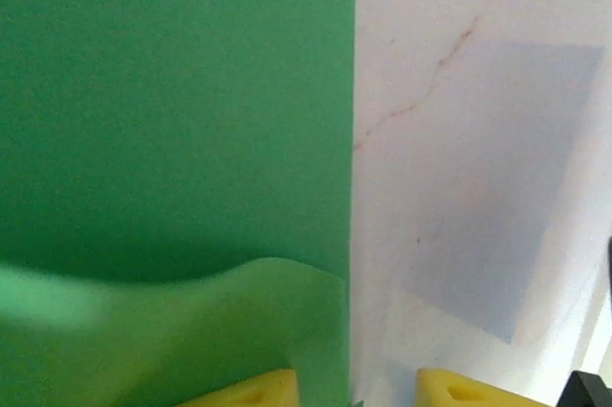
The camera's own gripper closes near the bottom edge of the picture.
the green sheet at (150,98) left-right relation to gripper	left
